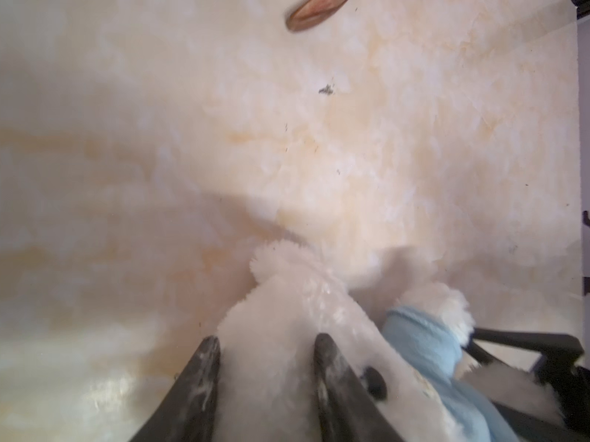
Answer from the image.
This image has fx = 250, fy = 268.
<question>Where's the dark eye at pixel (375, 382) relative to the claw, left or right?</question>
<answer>For the dark eye at pixel (375, 382), it's right.</answer>
